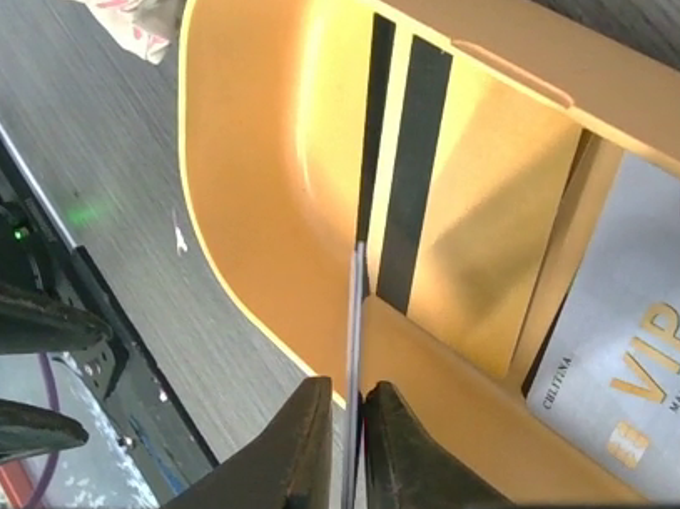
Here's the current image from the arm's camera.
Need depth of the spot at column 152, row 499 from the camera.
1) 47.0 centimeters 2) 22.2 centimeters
1) 47.0 centimeters
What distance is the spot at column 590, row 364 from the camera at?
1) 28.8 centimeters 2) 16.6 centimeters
2) 16.6 centimeters
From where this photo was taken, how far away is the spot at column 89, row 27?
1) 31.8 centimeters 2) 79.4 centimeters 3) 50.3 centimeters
1) 31.8 centimeters
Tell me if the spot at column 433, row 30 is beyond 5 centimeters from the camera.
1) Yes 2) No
1) Yes
